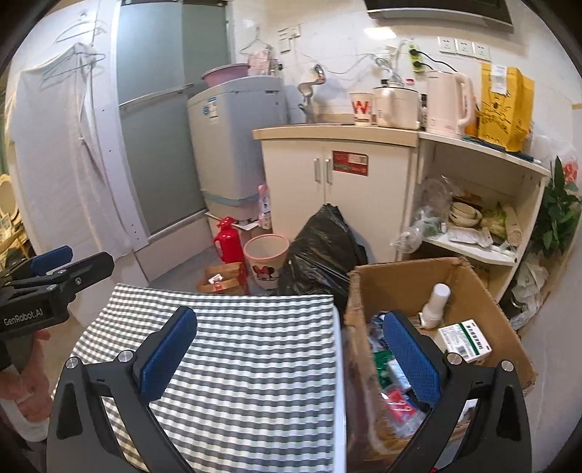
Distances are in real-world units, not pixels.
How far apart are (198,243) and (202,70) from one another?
1268mm

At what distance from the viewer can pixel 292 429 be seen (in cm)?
22.2

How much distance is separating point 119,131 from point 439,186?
1.601m

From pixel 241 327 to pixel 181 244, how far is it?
126.3 cm

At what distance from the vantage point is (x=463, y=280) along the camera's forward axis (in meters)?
0.320

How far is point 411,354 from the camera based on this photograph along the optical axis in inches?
3.05

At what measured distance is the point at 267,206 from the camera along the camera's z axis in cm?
117.5

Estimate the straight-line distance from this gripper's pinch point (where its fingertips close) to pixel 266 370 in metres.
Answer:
0.242

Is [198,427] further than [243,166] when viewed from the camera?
No

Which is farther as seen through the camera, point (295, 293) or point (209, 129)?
point (209, 129)

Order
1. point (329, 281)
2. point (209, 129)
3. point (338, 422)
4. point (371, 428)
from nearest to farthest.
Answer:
point (371, 428)
point (338, 422)
point (329, 281)
point (209, 129)

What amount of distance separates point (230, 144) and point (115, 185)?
0.727 m

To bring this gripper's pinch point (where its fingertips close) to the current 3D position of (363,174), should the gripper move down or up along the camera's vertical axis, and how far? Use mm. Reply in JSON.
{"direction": "up", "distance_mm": 285}

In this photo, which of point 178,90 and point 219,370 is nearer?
point 219,370

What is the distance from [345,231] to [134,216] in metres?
1.203

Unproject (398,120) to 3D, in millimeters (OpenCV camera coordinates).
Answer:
(355, -409, 599)

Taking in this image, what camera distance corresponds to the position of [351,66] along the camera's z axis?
87.0 cm

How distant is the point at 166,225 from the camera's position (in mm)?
1339

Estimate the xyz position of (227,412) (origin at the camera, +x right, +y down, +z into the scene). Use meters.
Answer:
(-0.090, 0.240, 0.247)

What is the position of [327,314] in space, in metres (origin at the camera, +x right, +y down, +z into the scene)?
(0.066, 0.125, 0.382)

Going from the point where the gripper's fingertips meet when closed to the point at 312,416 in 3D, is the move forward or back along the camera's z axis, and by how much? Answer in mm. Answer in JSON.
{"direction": "forward", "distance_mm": 103}

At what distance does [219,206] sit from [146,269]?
665 millimetres

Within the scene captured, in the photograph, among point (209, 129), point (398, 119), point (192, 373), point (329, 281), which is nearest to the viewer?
point (192, 373)

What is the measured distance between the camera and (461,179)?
31.43 inches

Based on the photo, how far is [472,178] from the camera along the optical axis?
75.6 centimetres

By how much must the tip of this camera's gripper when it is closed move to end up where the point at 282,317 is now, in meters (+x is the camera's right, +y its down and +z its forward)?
(-0.017, 0.099, 0.271)

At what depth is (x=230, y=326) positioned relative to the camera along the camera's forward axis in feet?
1.293
